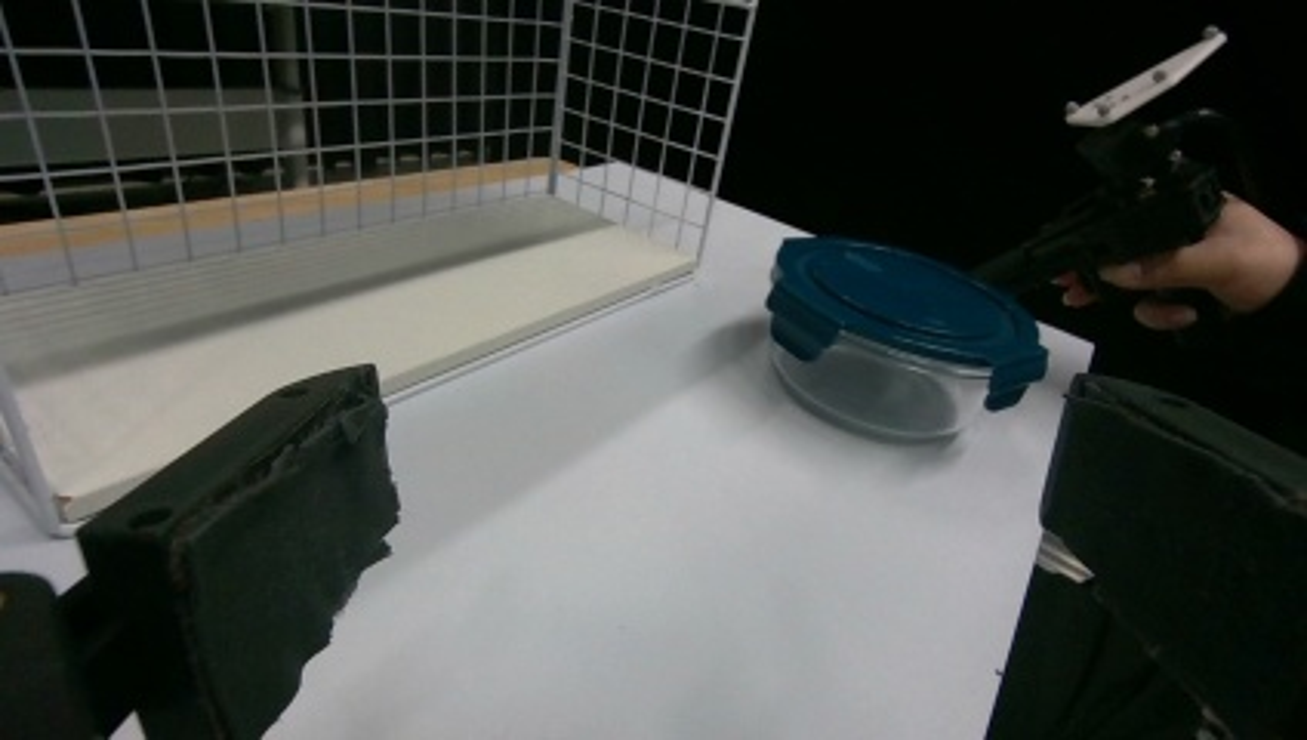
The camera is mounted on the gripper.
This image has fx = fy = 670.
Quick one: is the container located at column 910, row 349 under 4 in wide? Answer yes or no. no
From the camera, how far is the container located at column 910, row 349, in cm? 32 cm
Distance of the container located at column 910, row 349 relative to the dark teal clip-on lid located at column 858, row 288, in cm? 5 cm
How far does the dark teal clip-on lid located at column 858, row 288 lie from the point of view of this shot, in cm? 36 cm
